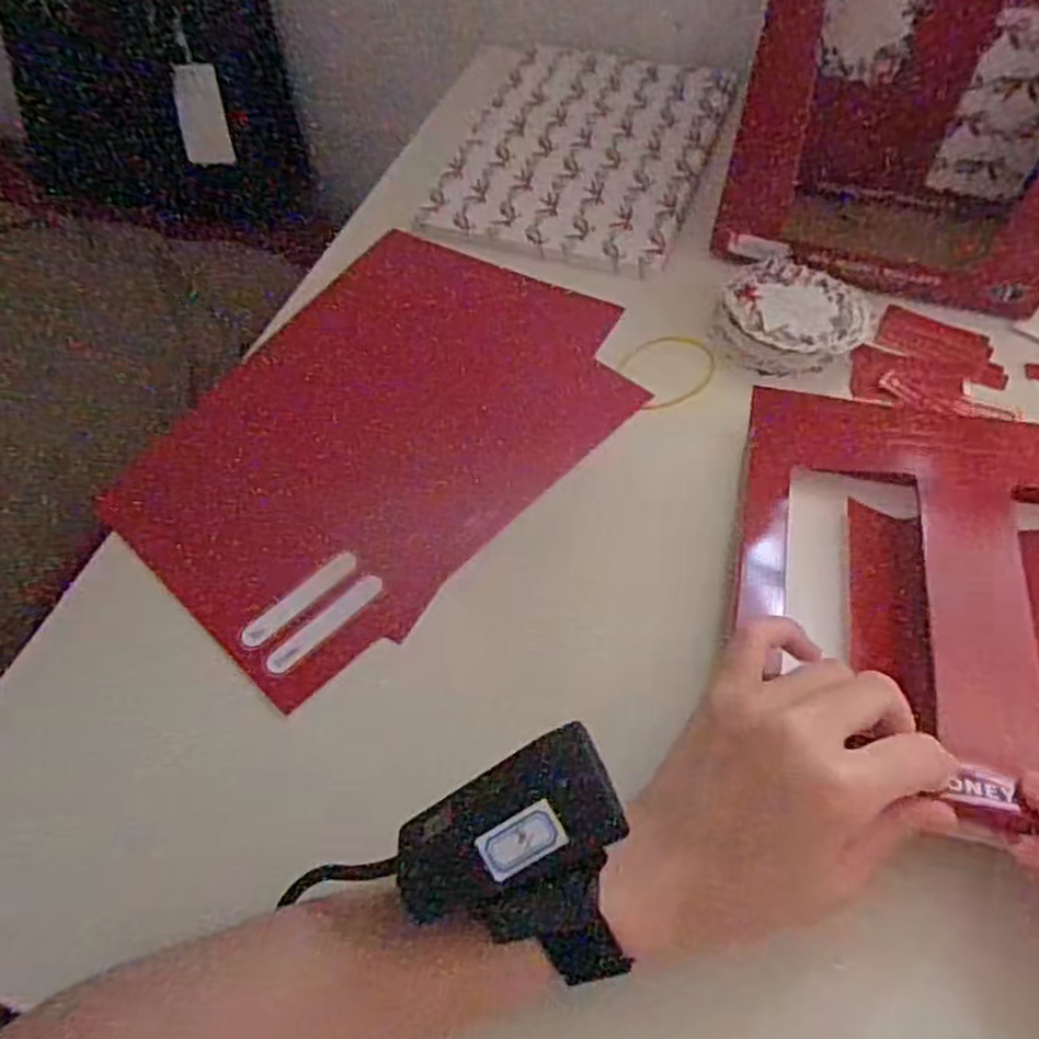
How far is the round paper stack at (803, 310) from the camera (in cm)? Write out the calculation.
Edges: (714, 318), (874, 318)
True size ≈ 9.4 cm
Size in pixels = 874 - 714 = 160 px
Focal length ≈ 790 px
Distance from the camera = focal length × true size / size in pixels = 790 × 9.4 / 160 = 46.4 cm
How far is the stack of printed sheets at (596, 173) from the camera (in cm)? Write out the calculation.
Edges: (416, 225), (735, 80)
True size ≈ 26.2 cm
Size in pixels = √((735 - 416)² + (225 - 80)²) = 350 px
Distance from the camera = focal length × true size / size in pixels = 790 × 26.2 / 350 = 59.1 cm
